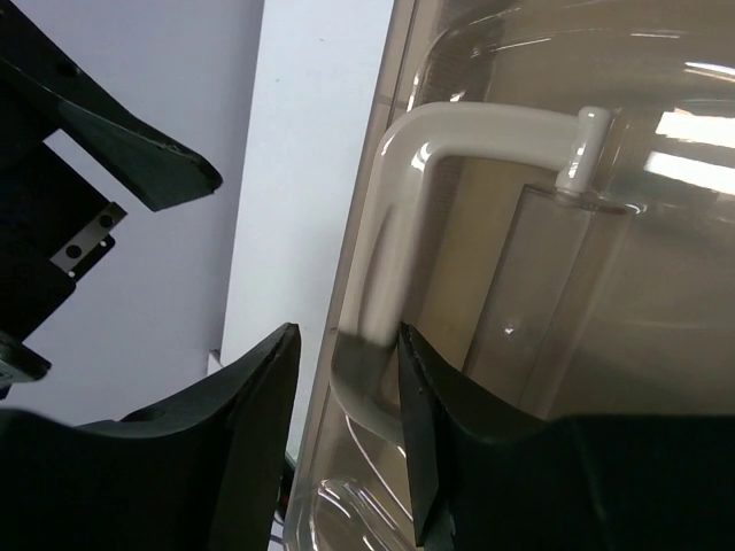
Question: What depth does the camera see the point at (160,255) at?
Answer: Approximately 74.8 cm.

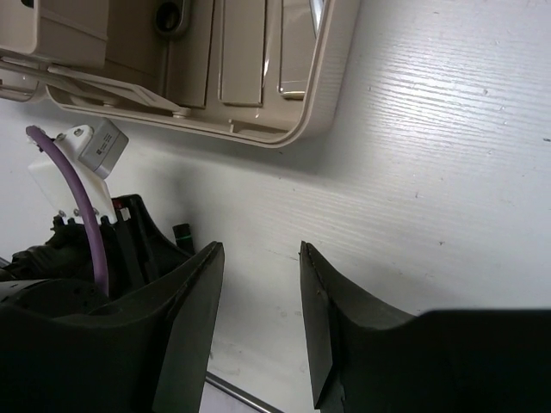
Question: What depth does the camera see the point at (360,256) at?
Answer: Approximately 28.6 cm.

